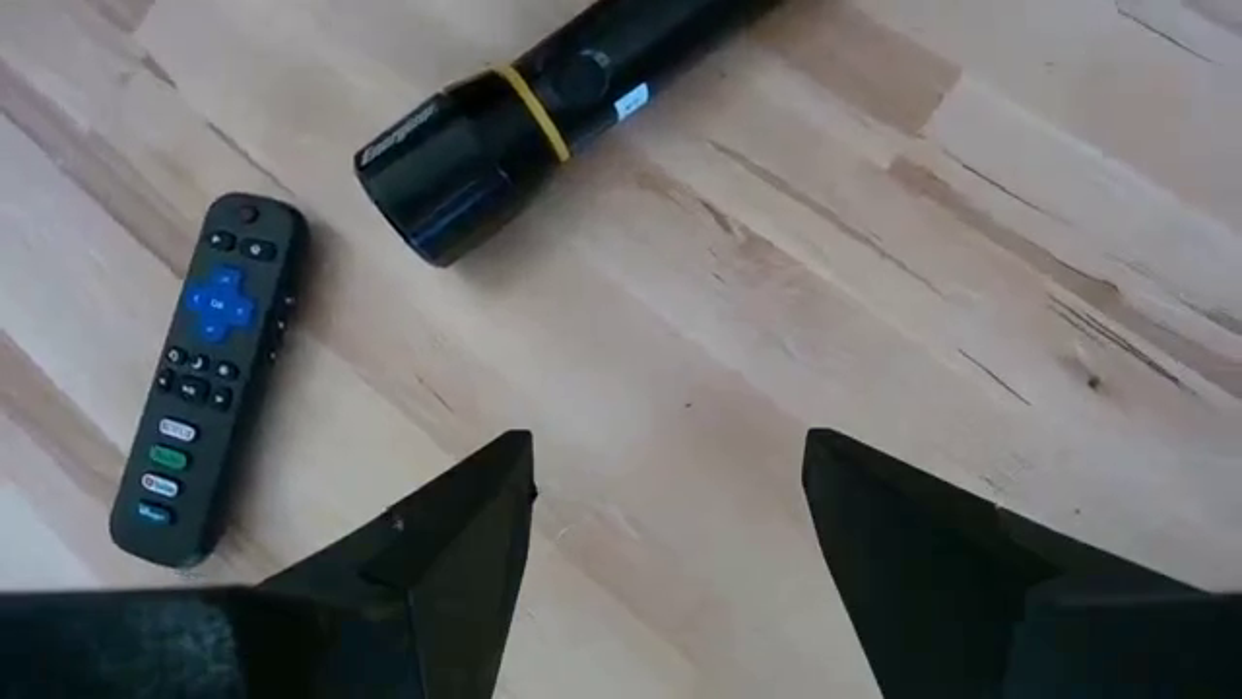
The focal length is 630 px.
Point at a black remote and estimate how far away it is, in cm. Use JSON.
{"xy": [229, 317], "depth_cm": 22.9}
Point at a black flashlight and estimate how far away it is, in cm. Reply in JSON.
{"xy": [458, 164], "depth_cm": 19.8}
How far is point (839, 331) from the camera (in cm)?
21.7
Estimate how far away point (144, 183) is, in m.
0.266
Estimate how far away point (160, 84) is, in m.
0.270
